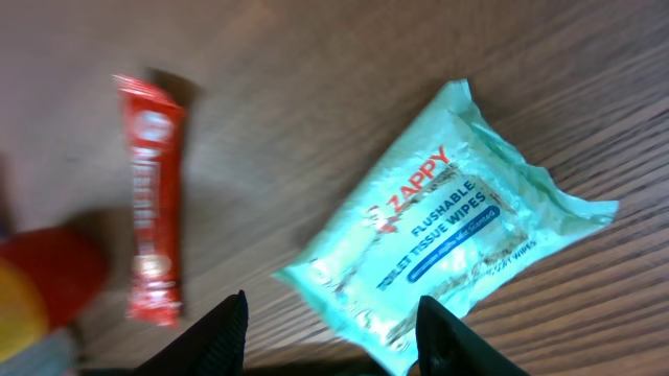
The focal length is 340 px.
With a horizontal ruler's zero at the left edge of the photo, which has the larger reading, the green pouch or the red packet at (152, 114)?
the green pouch

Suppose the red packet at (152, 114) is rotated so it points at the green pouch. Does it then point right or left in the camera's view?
right

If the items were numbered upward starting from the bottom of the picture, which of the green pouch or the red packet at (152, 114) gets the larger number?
the red packet

